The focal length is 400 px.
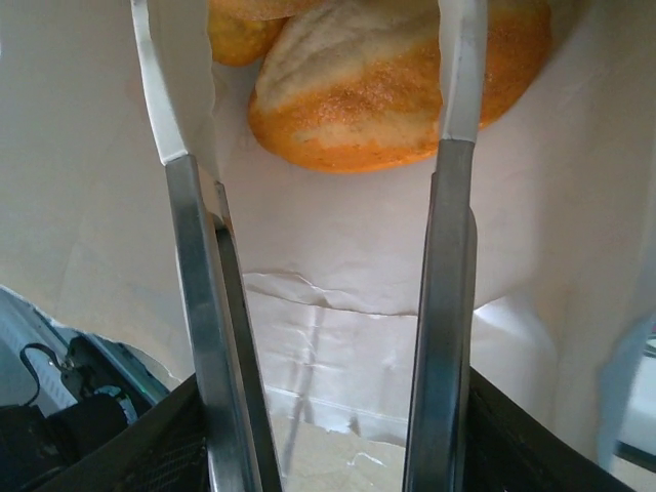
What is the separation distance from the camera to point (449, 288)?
2.98 inches

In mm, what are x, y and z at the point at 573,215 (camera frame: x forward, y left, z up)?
(212, -131, 15)

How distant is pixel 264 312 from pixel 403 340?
0.114 meters

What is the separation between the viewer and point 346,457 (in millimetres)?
303

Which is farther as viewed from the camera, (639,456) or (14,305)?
(14,305)

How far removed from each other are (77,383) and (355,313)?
1.193ft

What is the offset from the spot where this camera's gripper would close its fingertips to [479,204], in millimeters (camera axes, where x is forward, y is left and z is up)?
(143, -88, 56)

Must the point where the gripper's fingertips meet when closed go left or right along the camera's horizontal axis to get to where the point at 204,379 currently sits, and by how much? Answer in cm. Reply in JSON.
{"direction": "left", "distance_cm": 2.5}

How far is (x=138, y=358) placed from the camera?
0.407m

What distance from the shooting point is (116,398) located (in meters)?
0.405

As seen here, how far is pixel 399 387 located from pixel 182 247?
0.231 metres

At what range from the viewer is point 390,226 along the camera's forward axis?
0.875 ft

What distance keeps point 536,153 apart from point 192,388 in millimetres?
215

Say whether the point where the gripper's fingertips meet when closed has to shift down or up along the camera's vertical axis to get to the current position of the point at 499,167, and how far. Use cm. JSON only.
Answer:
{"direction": "up", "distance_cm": 7.6}

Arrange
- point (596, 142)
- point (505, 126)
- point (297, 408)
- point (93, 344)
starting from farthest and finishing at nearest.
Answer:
point (93, 344) → point (297, 408) → point (505, 126) → point (596, 142)

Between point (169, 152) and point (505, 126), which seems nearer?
point (169, 152)

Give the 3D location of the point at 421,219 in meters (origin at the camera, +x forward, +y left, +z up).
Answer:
(0.256, -0.060, 0.015)

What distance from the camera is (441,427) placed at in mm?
69

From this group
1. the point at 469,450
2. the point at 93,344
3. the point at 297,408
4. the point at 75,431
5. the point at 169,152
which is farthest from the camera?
the point at 93,344

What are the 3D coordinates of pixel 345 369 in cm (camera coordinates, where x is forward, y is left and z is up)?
(29.5, -1.3, -9.2)

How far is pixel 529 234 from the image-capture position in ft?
0.745

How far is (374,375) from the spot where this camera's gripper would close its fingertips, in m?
0.201

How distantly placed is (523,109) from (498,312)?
11.6cm

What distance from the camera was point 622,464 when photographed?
22.0 cm

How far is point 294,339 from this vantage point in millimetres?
314

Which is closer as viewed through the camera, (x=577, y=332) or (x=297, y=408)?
(x=577, y=332)

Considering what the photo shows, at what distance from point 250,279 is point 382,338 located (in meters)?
0.116
